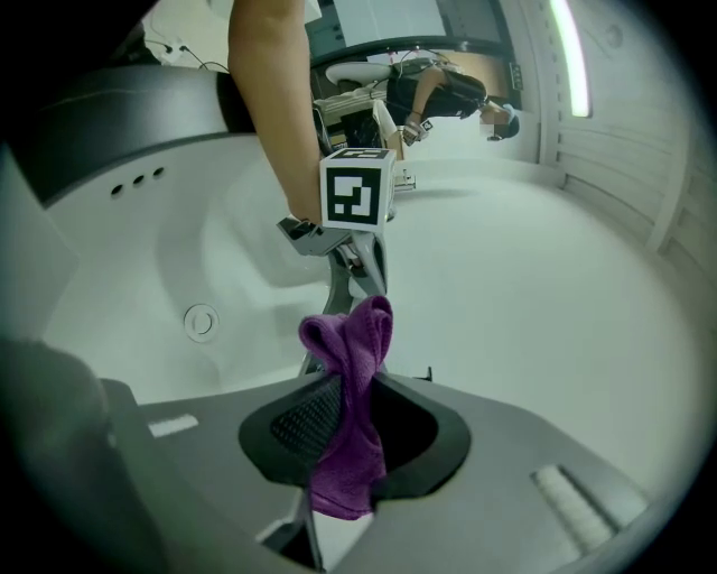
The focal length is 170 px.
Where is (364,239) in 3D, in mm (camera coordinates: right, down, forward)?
(6, -59, 212)

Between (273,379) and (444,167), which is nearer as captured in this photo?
(273,379)

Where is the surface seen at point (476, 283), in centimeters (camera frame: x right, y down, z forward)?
(32.5, -0.7, 41.7)

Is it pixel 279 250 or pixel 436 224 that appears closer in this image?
pixel 279 250

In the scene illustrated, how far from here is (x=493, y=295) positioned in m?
0.374

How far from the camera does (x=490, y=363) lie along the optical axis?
0.861 feet

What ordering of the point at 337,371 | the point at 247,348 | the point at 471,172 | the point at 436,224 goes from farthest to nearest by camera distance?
the point at 471,172
the point at 436,224
the point at 247,348
the point at 337,371

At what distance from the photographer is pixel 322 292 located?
0.355m

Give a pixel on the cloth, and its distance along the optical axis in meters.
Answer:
(348, 392), 0.095 meters

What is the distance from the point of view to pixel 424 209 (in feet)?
2.795

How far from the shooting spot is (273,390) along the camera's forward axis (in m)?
0.069

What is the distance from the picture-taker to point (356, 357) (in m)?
0.099

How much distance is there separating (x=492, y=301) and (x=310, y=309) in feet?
1.416

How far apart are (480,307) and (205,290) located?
0.573 meters

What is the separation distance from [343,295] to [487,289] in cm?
38.3

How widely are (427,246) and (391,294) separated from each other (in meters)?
0.269

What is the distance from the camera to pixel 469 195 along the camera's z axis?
918 mm

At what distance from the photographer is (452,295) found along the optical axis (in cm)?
40.9
